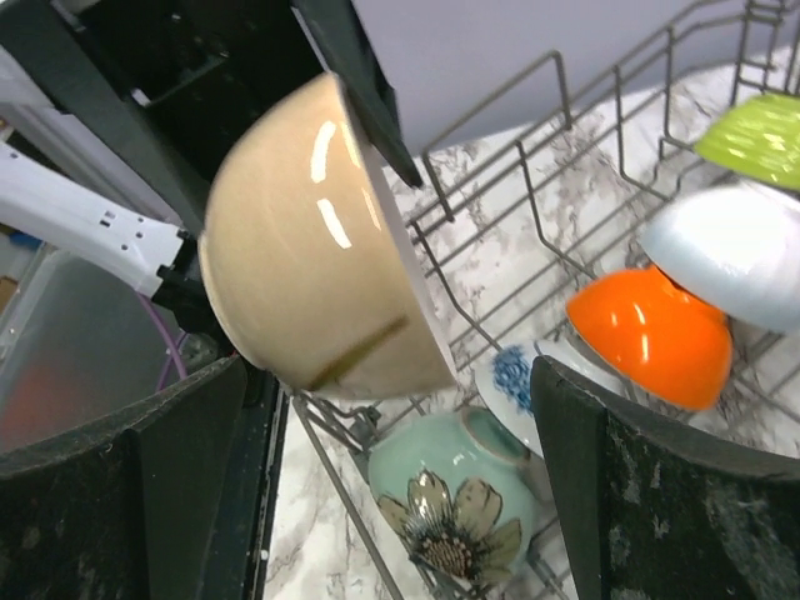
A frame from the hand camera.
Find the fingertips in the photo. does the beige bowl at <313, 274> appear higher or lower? higher
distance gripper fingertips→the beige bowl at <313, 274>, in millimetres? 39
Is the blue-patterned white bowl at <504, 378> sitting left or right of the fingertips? right
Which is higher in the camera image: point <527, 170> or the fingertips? point <527, 170>
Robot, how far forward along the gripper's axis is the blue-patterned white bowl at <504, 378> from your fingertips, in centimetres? 8.6
